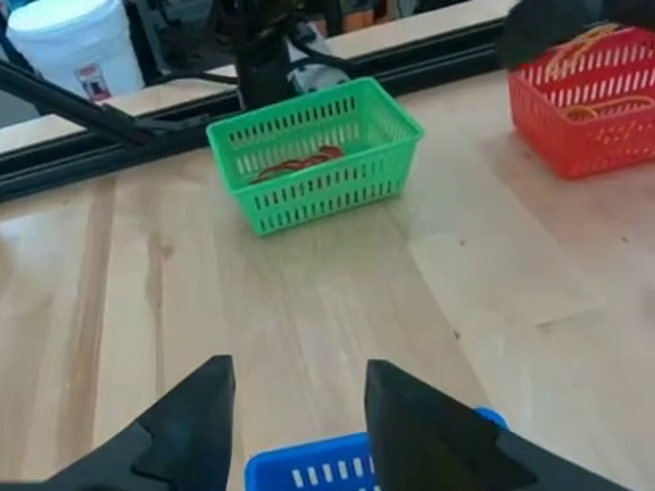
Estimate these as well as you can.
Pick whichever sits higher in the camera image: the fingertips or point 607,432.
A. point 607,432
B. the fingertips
B

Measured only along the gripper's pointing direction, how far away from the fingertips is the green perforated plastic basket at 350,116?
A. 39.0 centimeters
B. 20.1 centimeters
A

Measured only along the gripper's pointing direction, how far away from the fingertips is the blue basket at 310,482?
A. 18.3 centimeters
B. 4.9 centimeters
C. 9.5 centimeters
C

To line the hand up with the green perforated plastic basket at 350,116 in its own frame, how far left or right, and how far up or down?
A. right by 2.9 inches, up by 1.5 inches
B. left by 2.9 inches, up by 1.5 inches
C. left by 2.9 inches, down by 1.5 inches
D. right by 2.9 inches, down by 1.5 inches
A

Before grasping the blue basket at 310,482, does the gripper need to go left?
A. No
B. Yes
A

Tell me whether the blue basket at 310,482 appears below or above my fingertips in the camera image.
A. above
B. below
B

